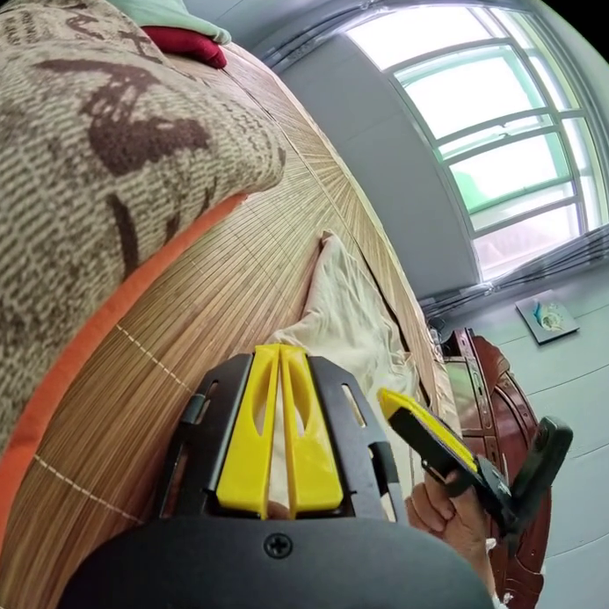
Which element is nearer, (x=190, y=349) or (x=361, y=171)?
(x=190, y=349)

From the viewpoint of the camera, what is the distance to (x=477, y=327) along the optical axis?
86.23 inches

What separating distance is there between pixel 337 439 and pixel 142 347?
11.0 cm

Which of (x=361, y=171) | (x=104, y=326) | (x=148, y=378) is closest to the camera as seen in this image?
(x=104, y=326)

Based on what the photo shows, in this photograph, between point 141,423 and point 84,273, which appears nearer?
point 84,273

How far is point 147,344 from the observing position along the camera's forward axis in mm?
117

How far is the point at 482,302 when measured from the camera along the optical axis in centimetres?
226.0

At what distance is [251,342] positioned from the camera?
0.186 meters

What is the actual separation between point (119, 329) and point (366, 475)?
134 mm

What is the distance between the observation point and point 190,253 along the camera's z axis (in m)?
0.170

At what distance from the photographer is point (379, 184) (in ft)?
6.757

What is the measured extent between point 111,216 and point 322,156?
969 mm

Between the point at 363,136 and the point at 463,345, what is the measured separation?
1959mm

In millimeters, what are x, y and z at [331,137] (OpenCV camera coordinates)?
(260, -1434, 1910)

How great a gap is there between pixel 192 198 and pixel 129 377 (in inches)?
3.75

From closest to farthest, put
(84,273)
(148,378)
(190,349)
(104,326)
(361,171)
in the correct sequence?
(84,273) < (104,326) < (148,378) < (190,349) < (361,171)

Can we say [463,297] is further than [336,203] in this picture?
Yes

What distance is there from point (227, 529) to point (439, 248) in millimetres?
2637

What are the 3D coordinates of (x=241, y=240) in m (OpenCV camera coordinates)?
(-0.058, -0.062, 0.229)

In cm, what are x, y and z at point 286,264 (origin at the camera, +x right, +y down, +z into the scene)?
(-2.0, -4.6, 28.3)

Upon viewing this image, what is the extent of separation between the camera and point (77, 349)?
0.247ft

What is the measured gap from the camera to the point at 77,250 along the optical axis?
0.122ft

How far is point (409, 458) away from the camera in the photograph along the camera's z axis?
45.0cm
